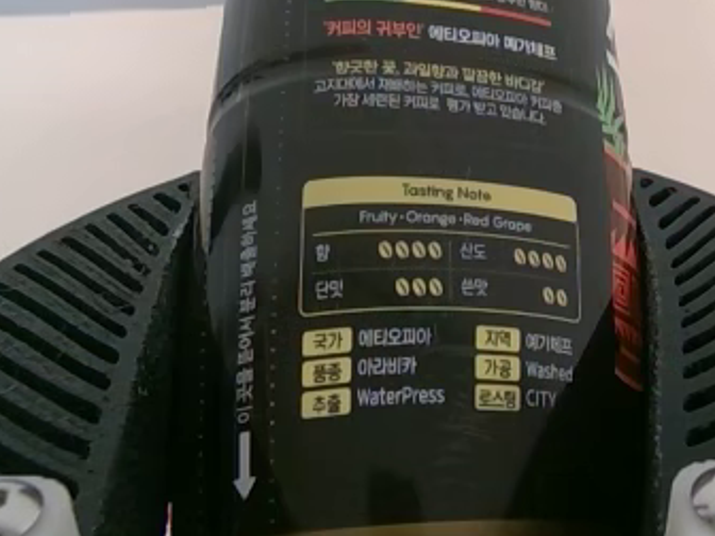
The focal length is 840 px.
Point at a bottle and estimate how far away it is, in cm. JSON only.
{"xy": [409, 386], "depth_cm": 8.4}
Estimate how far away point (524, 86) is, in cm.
10.0
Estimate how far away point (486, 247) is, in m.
0.091
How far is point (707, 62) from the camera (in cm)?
32.2
